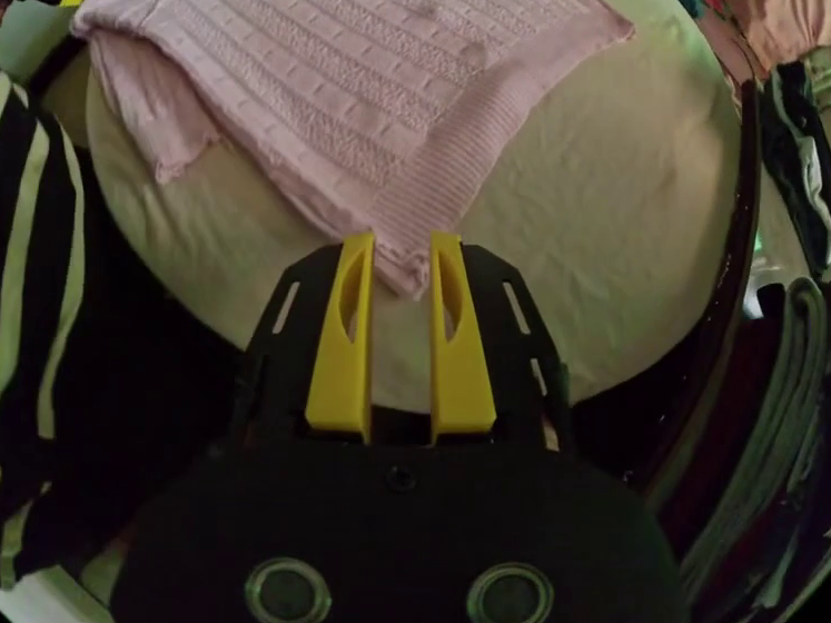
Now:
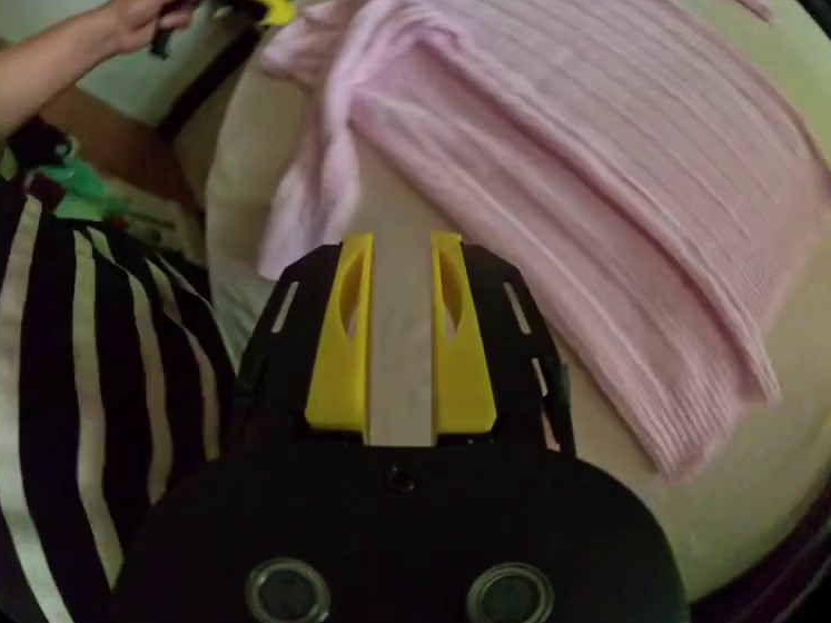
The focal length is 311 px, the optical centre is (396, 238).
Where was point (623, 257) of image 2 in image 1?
[415, 21]
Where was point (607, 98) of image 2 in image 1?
out of view
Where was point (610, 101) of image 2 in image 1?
out of view
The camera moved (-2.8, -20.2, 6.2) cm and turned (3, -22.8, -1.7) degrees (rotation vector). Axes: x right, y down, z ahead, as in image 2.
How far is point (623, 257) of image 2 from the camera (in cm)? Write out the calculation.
In image 1: (415, 21)
Lens distortion: too large to triangulate
Depth ~ 17.4 cm
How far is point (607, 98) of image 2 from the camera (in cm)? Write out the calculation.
In image 1: out of view, so can't triangulate
Depth ~ 20.1 cm
